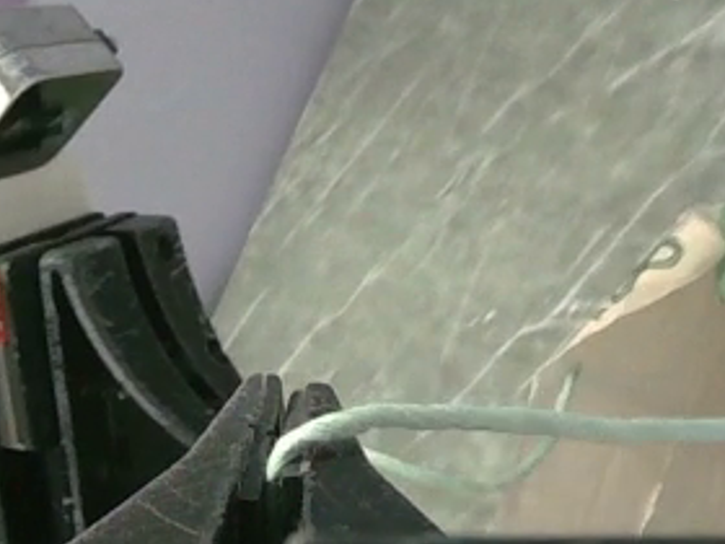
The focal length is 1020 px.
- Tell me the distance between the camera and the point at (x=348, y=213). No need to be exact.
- Approximately 0.78 metres.
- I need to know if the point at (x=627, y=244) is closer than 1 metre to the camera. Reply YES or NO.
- YES
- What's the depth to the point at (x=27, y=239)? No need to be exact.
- 0.27 metres from the camera.
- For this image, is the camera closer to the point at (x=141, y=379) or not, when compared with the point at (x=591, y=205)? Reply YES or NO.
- YES
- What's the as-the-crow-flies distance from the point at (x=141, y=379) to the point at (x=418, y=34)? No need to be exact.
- Around 0.55 metres, point to point.
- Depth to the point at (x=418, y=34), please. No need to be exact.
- Close to 0.76 metres.
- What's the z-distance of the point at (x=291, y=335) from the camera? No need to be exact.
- I'd estimate 0.81 metres.
